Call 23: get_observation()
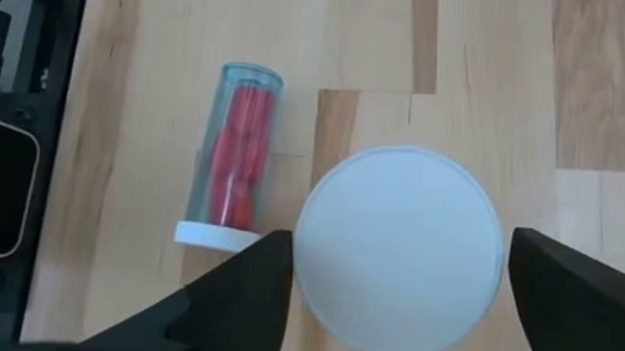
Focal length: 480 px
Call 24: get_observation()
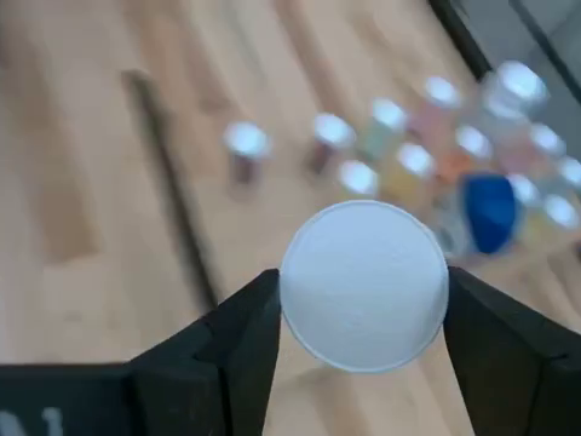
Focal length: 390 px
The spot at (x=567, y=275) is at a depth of 15.2 in.
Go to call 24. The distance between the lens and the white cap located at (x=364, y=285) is 3.9 in.
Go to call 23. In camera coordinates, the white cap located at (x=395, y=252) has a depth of 3.9 in.
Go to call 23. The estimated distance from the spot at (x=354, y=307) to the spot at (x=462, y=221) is 1.1 in.
